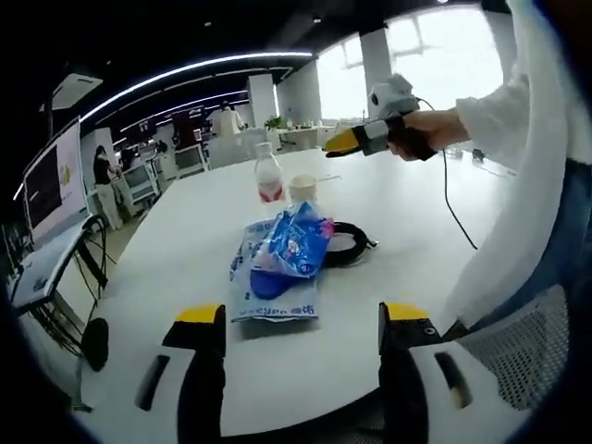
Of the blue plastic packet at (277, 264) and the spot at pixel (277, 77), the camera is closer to the blue plastic packet at (277, 264).
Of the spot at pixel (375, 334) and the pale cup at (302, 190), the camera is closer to the spot at pixel (375, 334).
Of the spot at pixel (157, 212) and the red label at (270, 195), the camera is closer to the red label at (270, 195).
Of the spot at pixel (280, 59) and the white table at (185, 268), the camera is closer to the white table at (185, 268).
